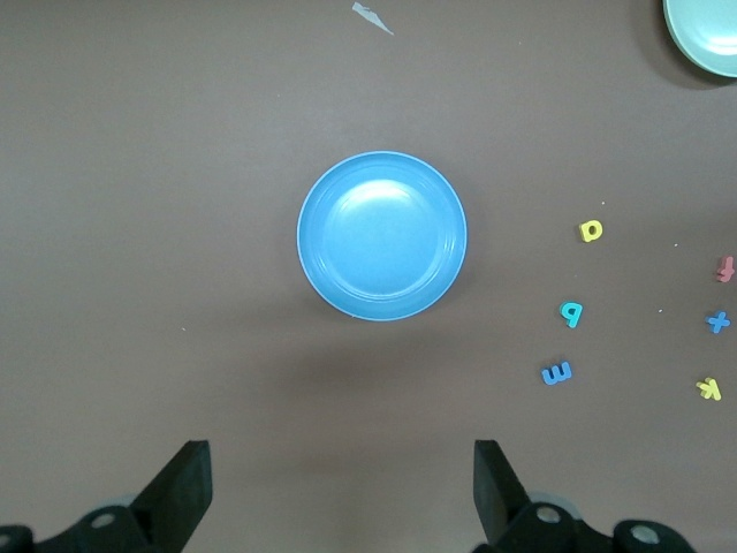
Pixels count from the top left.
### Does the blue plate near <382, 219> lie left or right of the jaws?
Right.

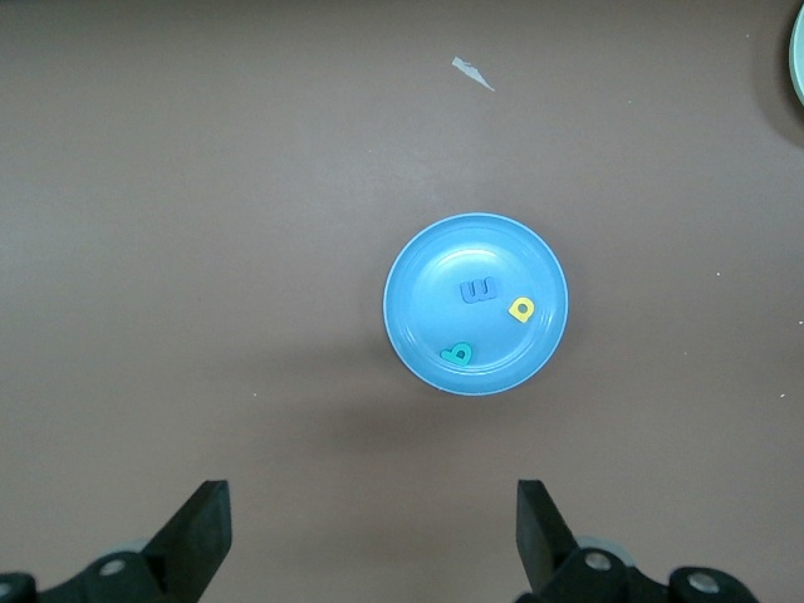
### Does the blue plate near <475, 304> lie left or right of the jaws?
Right.

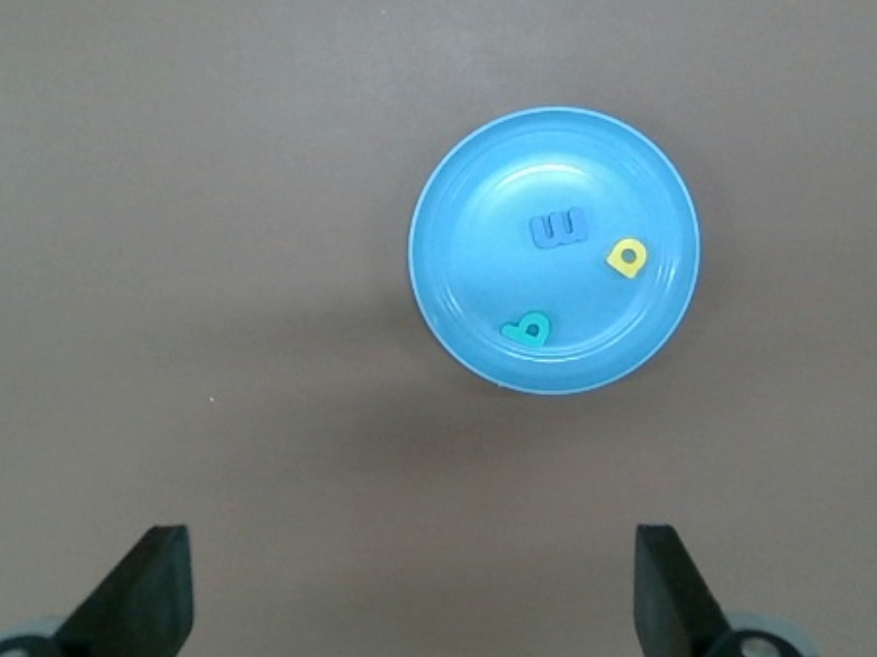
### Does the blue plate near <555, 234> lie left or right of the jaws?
Right.

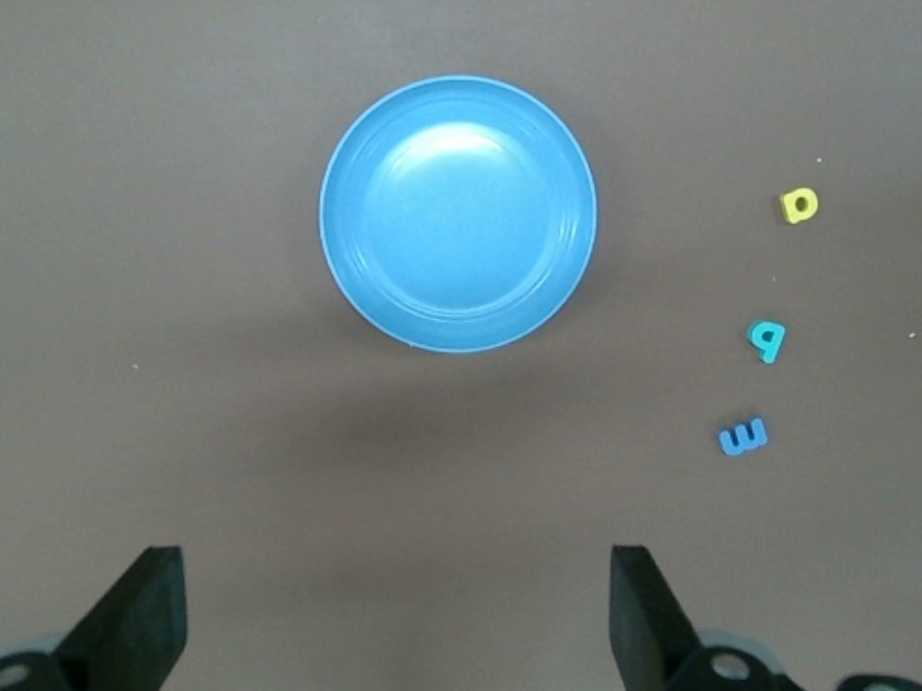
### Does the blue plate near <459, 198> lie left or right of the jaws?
Right.

